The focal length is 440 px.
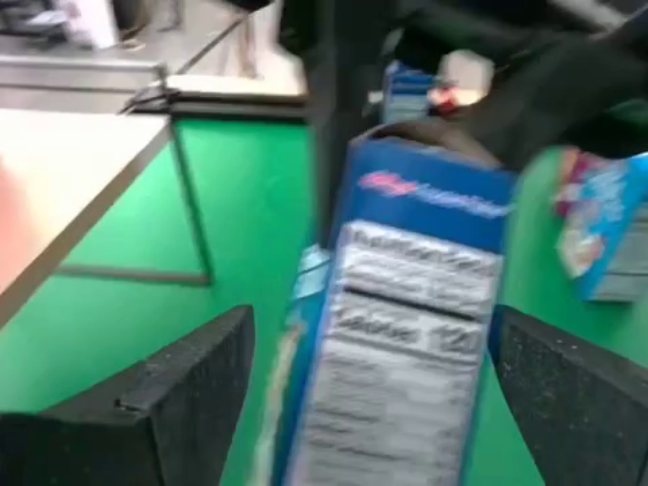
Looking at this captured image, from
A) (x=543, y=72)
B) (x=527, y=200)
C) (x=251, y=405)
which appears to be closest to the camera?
(x=543, y=72)

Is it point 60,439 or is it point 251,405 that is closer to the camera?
point 60,439

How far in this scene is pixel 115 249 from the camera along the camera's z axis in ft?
1.335

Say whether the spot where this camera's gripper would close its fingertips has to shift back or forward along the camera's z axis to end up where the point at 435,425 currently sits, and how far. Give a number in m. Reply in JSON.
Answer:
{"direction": "back", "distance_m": 0.022}

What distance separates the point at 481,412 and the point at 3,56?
13.945 ft

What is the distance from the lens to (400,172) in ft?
0.308

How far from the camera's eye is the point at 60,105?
2699 millimetres

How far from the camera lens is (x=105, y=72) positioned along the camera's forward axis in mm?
3153

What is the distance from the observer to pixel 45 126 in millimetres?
268

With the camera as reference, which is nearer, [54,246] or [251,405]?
[54,246]

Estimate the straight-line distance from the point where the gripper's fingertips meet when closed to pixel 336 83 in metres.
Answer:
0.062

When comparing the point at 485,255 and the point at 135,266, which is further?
the point at 135,266

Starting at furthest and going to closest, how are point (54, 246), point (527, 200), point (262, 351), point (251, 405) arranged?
point (527, 200), point (262, 351), point (251, 405), point (54, 246)

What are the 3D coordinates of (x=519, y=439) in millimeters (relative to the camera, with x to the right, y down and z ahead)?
(120, 121, 264)

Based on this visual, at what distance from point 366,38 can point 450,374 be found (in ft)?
0.275

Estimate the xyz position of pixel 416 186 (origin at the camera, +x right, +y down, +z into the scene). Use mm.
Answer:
(20, -12, 94)

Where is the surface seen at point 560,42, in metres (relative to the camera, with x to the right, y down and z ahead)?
(0.065, -0.055, 0.118)

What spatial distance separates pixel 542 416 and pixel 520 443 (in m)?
0.215

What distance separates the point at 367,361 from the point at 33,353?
32.4cm

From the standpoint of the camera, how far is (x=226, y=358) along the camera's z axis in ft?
0.278

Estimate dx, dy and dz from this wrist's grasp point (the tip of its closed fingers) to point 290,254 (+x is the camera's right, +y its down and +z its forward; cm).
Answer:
(-4.2, -1.0, 29.1)

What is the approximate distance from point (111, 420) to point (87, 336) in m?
0.319

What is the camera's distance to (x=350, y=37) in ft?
0.363

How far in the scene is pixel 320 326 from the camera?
91mm

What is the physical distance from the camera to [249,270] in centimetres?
38.6

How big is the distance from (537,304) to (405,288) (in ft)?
1.004

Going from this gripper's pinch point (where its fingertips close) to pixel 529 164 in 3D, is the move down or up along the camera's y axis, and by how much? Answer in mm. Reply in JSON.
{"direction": "up", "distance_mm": 42}
